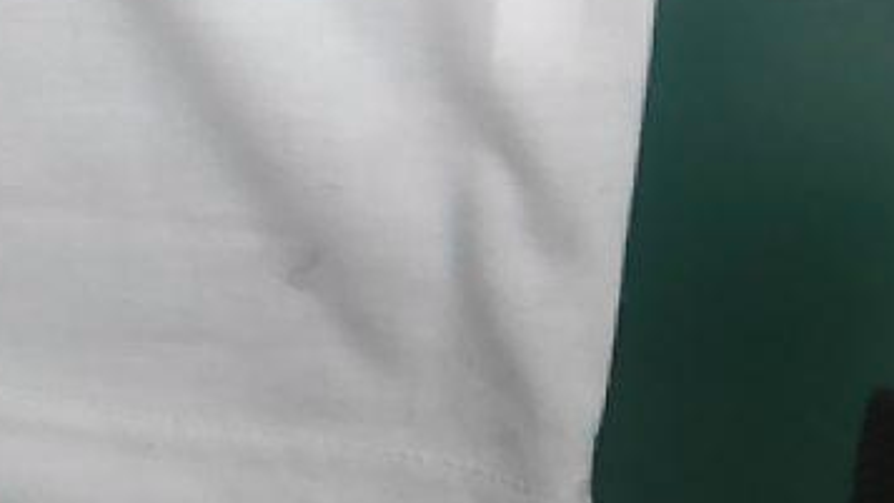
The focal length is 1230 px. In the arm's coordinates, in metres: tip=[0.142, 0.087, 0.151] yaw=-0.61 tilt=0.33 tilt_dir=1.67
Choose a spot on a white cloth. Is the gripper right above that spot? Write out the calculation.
White cloth: pixel (128, 1)
Spot straight below the gripper: (510, 298)
Gap right in the picture ≈ -0.062 m
Gap up in the picture ≈ 0.046 m
Picture right, in the arm's axes = (cos(yaw), sin(yaw)) = (cos(-0.61), sin(-0.61)) = (0.820, -0.573)
Picture up, in the arm's axes = (-sin(yaw), cos(yaw)) = (0.573, 0.820)
Move = gap right × picture right + gap up × picture up = -0.062 × (0.820, -0.573) + 0.046 × (0.573, 0.820) = (-0.024, 0.073) m
Target = tip + move = (0.142, 0.087) + (-0.024, 0.073) = (0.118, 0.160) m
Length of the move = √((-0.024)² + 0.073²) = 0.077 m
Lined up (within 0.02 m)? 0.077 ≥ 0.02, so no
